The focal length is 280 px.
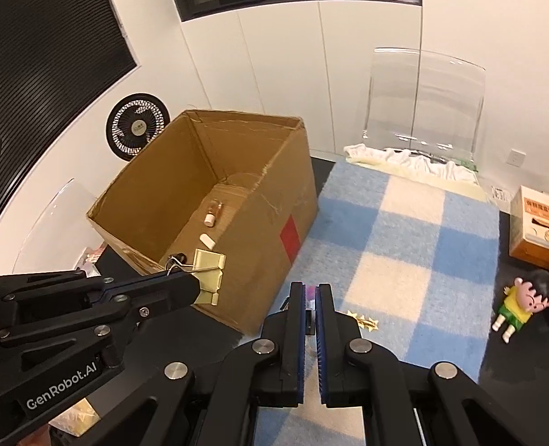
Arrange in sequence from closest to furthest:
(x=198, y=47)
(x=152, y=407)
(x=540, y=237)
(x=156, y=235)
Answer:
(x=152, y=407) < (x=540, y=237) < (x=156, y=235) < (x=198, y=47)

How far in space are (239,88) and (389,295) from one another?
4.827 feet

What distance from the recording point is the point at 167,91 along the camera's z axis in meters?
1.41

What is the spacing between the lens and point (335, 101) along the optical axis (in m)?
1.28

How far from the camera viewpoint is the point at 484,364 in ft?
1.02

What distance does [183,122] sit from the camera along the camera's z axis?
0.52 metres

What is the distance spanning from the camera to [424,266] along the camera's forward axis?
43.9cm

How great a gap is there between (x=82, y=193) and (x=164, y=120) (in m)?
0.39

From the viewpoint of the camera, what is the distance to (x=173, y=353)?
0.46 meters

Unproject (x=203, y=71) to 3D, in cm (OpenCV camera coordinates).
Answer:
(-46.0, -92.6, 150.2)

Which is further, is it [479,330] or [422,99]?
[422,99]

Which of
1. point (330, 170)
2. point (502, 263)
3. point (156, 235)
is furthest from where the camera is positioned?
point (330, 170)

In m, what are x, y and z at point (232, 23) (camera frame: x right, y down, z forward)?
(-0.246, -1.006, 1.138)

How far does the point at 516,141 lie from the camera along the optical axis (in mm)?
882

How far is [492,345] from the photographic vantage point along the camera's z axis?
32.2 cm

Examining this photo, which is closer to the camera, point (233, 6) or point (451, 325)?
point (451, 325)

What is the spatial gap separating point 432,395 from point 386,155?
41.26 inches

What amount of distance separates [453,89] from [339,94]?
57.3cm

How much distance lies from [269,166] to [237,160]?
260 mm

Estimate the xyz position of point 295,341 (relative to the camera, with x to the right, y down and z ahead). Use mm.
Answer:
(6, 39, 86)

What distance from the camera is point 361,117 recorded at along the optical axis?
1.29m

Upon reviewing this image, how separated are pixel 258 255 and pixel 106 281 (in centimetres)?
25.4

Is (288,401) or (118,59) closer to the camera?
(288,401)
